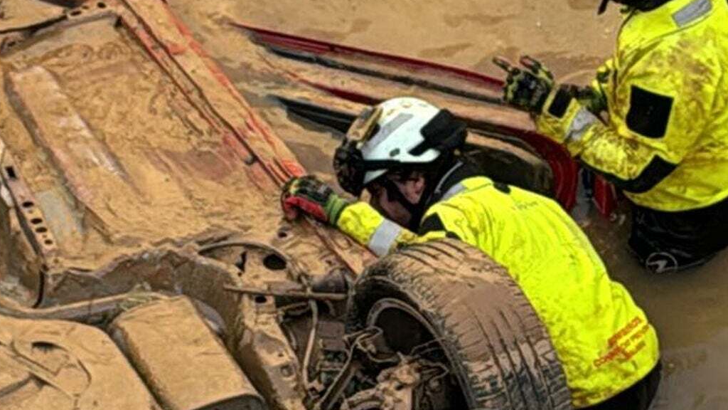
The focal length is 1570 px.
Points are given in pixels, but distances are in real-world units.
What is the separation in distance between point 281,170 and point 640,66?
157cm

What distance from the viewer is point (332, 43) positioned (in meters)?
8.10

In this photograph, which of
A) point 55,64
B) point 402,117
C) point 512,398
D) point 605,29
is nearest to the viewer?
point 512,398

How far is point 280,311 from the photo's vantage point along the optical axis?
5783 mm

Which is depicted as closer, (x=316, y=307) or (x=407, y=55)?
(x=316, y=307)

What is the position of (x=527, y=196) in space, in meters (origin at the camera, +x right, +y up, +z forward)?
(0.61, 0.03, 5.83)

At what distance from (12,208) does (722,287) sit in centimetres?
313

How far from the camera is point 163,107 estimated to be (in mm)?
6872

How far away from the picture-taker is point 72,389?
5.29 meters

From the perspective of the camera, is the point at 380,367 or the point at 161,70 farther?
the point at 161,70

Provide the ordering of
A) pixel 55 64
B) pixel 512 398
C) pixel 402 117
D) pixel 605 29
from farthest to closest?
pixel 605 29
pixel 55 64
pixel 402 117
pixel 512 398

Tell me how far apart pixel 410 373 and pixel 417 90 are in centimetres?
299

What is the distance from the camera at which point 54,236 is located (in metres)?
6.09

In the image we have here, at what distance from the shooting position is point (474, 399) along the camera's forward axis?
191 inches

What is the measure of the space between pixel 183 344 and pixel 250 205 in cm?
100

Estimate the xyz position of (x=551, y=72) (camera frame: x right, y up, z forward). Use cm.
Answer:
(93, 66, 785)

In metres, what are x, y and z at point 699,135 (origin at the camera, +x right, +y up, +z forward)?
(1.44, 0.30, 6.76)

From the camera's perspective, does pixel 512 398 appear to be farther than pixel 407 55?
No

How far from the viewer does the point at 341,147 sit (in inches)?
232

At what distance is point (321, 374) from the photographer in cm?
534

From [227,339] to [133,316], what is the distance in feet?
1.21

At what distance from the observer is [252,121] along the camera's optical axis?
6793 millimetres

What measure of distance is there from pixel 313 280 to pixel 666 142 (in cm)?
174
